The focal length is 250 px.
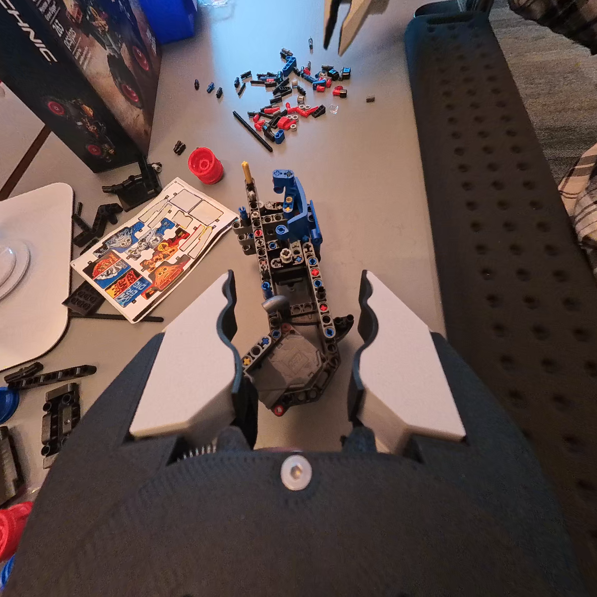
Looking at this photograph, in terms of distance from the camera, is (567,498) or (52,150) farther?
(52,150)

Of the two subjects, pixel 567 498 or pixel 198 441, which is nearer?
pixel 198 441

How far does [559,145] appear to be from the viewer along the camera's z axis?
3.739 feet

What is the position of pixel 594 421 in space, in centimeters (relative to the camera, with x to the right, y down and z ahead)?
(17.0, 7.0, 14.4)

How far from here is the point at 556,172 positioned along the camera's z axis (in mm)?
1085

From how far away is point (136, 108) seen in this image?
310 millimetres

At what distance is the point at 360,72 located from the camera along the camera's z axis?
1.087 feet

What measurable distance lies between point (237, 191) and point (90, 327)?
0.646 feet

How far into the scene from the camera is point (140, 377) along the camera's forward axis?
0.239 feet

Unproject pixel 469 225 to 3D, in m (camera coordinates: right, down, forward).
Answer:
(0.139, -0.060, 0.204)

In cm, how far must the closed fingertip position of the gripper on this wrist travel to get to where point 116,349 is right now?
18.5

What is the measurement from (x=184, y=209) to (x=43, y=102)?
0.160 m

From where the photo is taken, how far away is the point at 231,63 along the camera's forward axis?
0.376 metres

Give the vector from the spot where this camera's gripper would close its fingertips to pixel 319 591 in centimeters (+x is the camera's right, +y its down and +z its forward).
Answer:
(0.3, 5.8, -11.5)

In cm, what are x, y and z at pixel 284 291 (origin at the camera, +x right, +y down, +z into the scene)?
(-1.0, -0.5, 18.2)

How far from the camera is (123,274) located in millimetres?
246

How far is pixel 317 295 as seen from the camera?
15.7 centimetres

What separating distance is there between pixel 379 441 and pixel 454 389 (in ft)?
0.083

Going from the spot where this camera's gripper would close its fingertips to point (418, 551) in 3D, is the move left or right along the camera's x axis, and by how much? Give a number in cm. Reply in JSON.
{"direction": "right", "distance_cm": 1.9}

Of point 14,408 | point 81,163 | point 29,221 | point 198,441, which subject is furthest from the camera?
point 81,163

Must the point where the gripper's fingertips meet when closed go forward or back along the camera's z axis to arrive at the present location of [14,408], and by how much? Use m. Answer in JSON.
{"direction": "forward", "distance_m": 0.056}

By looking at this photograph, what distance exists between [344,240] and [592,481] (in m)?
0.217

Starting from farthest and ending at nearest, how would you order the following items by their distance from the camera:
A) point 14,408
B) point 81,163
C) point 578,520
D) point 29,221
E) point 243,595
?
point 81,163 > point 29,221 > point 14,408 > point 578,520 > point 243,595

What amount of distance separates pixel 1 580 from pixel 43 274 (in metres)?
0.238

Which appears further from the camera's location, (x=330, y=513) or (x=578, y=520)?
(x=578, y=520)

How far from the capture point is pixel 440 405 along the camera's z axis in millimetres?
65

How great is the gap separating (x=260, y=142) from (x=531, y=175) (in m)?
0.272
